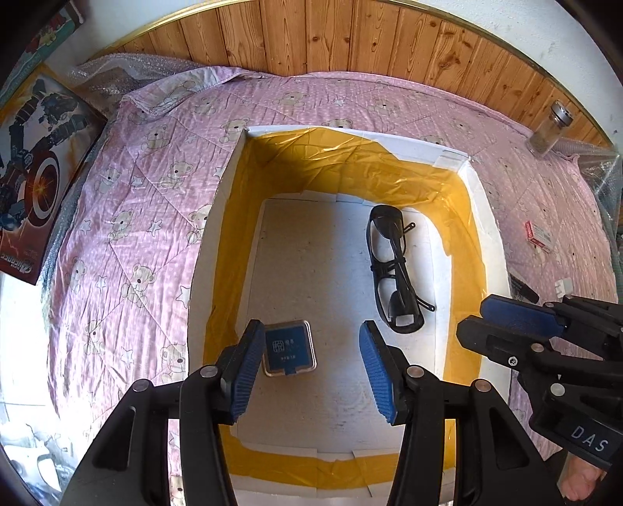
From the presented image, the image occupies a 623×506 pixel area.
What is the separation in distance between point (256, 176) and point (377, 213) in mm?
141

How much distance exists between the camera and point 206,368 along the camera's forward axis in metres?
0.076

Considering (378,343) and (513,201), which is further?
(513,201)

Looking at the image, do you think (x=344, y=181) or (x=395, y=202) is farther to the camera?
(x=395, y=202)

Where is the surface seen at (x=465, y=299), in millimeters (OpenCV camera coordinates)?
(150, 35, 195)

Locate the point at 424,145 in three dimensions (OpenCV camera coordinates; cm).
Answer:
(10.6, -11.2, 18.8)

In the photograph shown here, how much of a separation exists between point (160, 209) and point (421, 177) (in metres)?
0.356

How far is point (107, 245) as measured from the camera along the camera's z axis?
28.4cm

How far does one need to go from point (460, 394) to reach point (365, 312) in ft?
0.622

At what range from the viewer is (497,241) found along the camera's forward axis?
0.496 feet

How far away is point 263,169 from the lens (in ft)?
0.793

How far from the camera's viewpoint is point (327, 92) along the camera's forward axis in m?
0.391

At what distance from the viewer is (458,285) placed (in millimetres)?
212

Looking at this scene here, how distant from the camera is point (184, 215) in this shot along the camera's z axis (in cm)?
29.8

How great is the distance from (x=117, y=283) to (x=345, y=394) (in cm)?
34.0

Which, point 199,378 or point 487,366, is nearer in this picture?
point 199,378

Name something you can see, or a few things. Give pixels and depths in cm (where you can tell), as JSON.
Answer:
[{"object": "glass shaker", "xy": [550, 134]}, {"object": "red-and-white small box", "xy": [537, 234]}, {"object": "blue lid label", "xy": [289, 347], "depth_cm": 19.4}]

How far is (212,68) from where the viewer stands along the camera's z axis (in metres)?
0.370
